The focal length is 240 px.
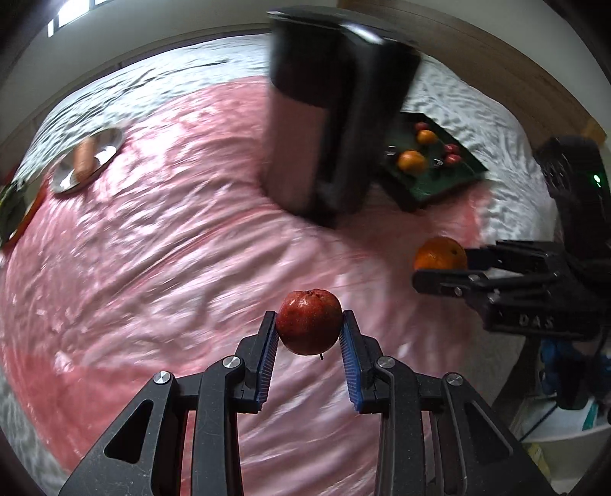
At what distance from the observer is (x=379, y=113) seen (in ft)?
0.361

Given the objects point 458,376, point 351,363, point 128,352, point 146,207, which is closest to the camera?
point 458,376

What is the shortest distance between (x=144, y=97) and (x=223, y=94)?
0.849 ft

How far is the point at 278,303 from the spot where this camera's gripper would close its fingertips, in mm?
73

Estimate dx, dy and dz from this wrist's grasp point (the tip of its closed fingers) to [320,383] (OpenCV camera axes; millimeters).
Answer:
(11, 62, 30)

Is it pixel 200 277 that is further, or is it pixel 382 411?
pixel 200 277

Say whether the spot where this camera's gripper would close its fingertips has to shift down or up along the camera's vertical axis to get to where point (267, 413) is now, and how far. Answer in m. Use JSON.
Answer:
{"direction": "down", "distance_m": 0.081}

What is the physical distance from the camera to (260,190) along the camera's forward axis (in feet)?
0.976

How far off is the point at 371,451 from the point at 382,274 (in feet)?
0.550

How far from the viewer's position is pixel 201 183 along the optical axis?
0.857ft

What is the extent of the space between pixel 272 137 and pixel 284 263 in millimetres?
134

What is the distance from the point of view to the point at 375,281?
22.0cm

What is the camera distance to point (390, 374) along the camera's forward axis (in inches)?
2.78

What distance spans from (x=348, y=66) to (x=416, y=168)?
0.249 meters

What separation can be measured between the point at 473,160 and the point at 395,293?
0.425 m

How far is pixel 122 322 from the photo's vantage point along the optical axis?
16.7 cm

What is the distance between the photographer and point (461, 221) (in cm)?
28.8

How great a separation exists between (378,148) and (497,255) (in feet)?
0.422

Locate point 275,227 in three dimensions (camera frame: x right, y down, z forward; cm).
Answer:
(-3.4, -3.3, 25.4)

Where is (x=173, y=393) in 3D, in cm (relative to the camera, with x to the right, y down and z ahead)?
(-4.6, 4.7, 6.1)

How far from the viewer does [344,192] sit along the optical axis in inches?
6.86

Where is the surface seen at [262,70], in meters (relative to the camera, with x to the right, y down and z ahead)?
(-0.128, -0.541, 0.509)

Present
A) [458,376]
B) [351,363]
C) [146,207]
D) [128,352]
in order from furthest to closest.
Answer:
[146,207] → [128,352] → [351,363] → [458,376]

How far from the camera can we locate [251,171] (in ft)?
0.986

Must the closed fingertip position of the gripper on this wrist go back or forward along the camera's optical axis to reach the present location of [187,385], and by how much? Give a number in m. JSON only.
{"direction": "back", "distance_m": 0.063}

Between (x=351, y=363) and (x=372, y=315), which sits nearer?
(x=351, y=363)

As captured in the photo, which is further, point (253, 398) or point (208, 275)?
point (208, 275)
